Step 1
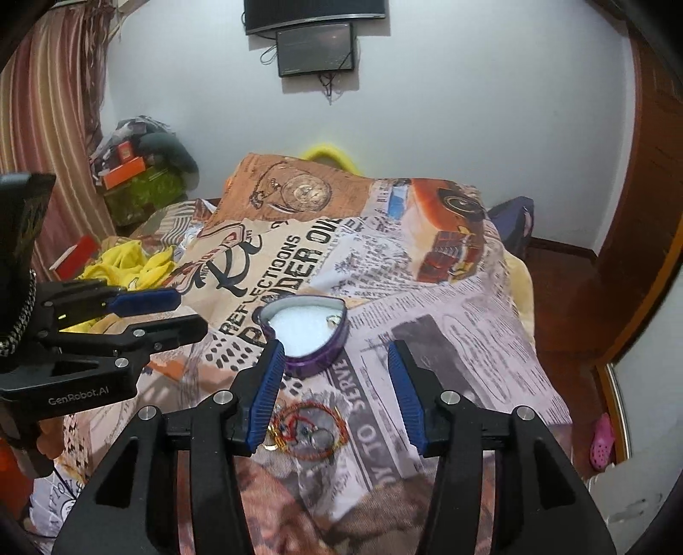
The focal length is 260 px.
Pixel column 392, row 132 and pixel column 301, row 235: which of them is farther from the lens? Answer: pixel column 392, row 132
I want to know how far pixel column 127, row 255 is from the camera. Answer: 0.564 m
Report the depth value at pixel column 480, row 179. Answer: 1.260 m
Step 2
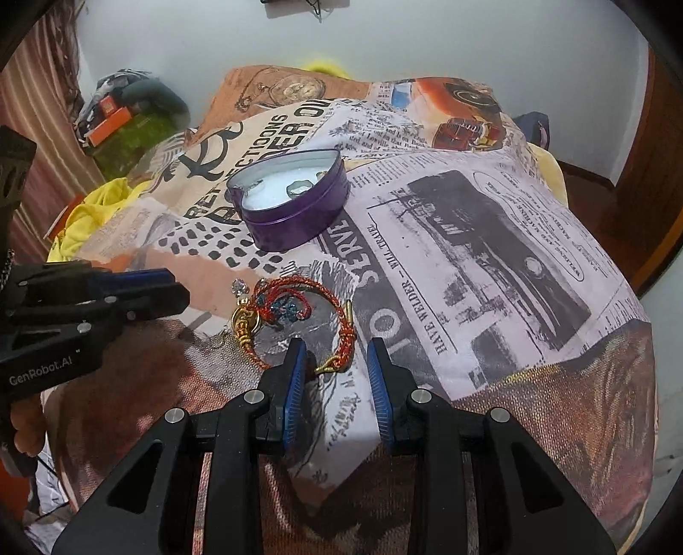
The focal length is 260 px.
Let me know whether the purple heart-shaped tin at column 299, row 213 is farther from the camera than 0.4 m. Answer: nope
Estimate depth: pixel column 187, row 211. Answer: 0.229 m
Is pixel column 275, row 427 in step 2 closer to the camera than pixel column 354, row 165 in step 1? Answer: yep
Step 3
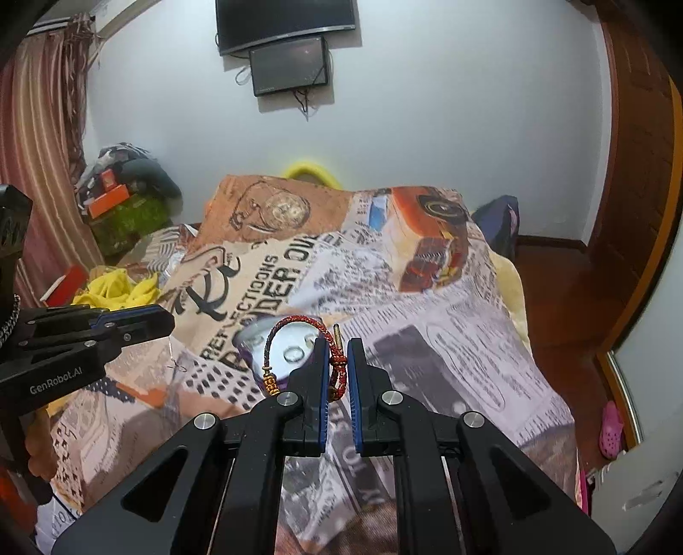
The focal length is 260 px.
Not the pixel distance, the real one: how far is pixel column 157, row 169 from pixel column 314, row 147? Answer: 1.017 m
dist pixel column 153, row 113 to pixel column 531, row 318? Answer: 2.528 m
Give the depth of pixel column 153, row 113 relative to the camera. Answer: 1.162 m
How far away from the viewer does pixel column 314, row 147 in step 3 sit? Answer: 1.301 m
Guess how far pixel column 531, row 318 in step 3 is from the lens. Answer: 1.043 m
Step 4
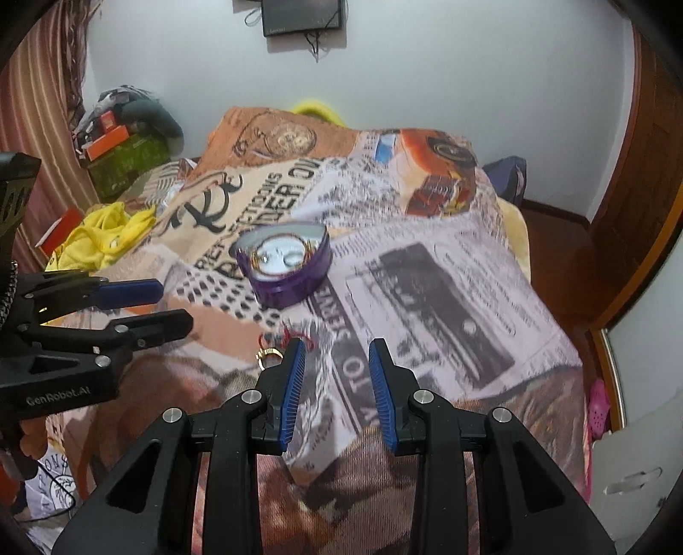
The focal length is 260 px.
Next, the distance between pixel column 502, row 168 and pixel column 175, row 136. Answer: 1.997 m
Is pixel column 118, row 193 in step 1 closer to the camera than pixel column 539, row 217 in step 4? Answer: yep
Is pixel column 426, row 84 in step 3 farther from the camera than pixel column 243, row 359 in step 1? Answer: yep
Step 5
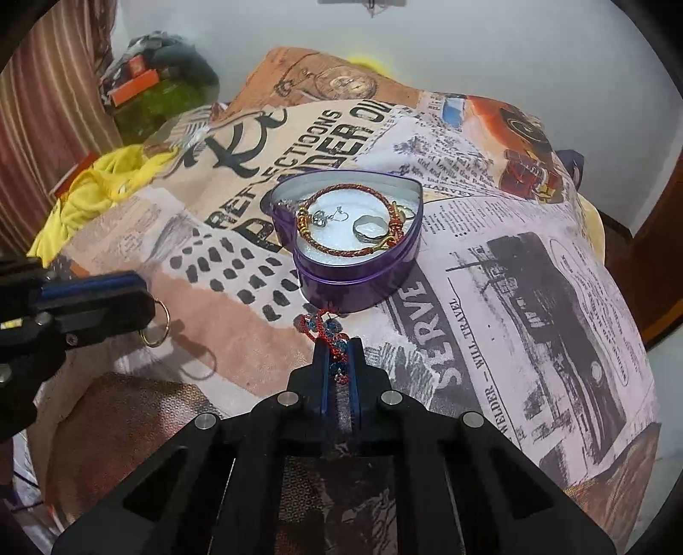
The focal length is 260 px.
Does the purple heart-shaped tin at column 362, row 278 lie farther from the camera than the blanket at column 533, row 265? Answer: nope
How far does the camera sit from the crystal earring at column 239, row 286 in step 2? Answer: 0.163 m
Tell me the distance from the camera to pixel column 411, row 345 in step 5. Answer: 0.122 m
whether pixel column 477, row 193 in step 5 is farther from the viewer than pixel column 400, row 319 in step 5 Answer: yep
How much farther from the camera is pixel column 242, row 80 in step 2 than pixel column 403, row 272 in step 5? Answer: 0.361 m
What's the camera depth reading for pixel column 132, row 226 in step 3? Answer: 1.246 m
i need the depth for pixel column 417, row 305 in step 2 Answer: 0.130 m
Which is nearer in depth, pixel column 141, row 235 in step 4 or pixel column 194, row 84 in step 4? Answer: pixel column 141, row 235 in step 4
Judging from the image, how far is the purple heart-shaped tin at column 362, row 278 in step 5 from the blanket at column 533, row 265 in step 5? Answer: 0.130 m
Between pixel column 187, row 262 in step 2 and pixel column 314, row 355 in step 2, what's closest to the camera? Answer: pixel column 314, row 355 in step 2
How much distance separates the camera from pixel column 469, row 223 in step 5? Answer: 0.177 m
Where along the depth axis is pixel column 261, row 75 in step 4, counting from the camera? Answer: 1.069 m
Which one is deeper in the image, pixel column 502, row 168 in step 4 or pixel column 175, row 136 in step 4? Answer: pixel column 175, row 136 in step 4
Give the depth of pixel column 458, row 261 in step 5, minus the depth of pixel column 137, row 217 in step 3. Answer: -1.126 m
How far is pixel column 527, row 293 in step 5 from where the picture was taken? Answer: 0.134 m
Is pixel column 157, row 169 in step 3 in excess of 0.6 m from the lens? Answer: yep
